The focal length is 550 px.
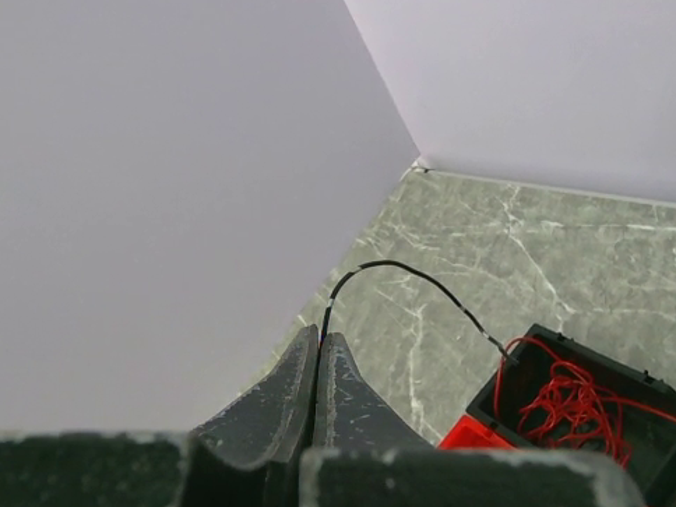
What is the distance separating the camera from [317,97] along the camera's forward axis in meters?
0.807

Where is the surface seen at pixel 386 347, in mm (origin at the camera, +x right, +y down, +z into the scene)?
(66, 128, 743)

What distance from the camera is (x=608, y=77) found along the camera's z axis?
0.639m

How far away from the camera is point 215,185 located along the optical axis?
2.381 ft

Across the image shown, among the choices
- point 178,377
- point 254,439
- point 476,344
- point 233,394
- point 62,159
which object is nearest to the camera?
point 254,439

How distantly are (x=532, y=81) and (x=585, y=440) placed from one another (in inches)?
17.58

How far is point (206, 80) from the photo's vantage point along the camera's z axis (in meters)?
0.686

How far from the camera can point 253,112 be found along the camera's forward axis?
2.434ft

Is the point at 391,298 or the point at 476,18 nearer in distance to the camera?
the point at 476,18

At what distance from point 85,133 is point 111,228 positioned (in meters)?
0.110

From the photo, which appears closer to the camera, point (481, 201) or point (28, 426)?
point (28, 426)

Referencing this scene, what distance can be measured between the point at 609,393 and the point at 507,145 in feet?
1.393

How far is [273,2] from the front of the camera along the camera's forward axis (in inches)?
28.50

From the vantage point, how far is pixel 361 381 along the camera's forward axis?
0.102m

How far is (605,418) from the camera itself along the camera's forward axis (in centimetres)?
52.8

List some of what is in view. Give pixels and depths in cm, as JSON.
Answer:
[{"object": "black bin", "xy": [658, 423], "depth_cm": 51.1}]

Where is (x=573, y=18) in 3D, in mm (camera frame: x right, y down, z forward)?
(263, -261, 610)

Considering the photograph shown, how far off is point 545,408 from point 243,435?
22.05 inches
